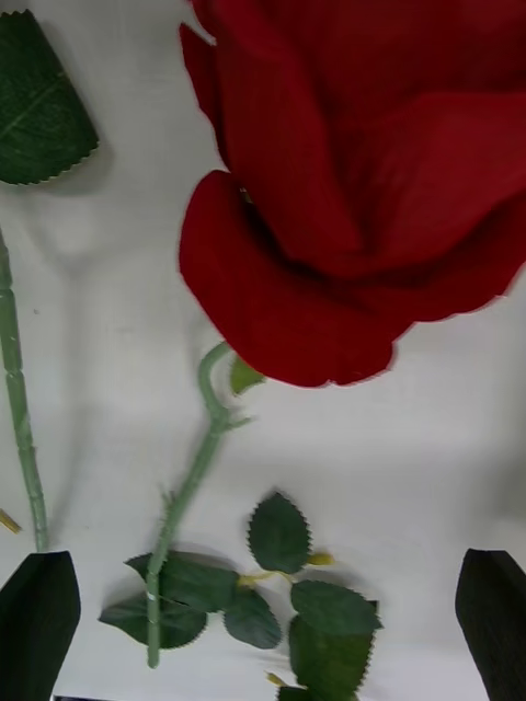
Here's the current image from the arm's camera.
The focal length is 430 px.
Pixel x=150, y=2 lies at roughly 0.101m from the camera.
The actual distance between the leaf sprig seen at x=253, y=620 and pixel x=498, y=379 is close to 0.179m.
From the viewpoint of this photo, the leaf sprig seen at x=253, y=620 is 0.228m away.
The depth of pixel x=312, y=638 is 0.211m.
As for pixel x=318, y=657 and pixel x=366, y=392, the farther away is pixel x=318, y=657.
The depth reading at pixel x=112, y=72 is 0.109m.
